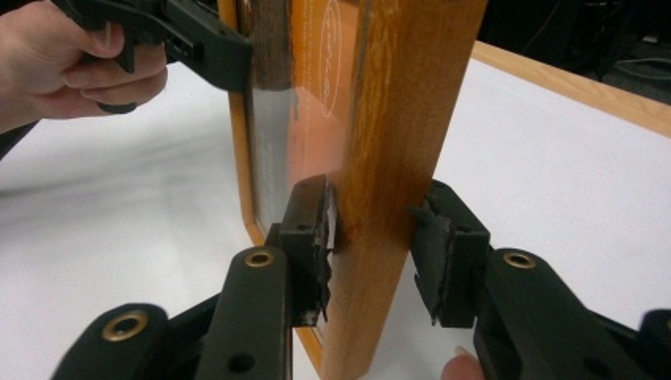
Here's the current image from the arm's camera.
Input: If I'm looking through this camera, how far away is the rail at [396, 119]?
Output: 69 mm
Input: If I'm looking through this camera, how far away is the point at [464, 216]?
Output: 77 mm
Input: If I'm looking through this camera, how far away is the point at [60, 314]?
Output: 209 mm
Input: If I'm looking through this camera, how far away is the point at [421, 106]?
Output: 70 mm
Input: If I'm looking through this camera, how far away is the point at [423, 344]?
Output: 177 mm
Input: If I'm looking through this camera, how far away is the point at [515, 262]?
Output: 69 mm
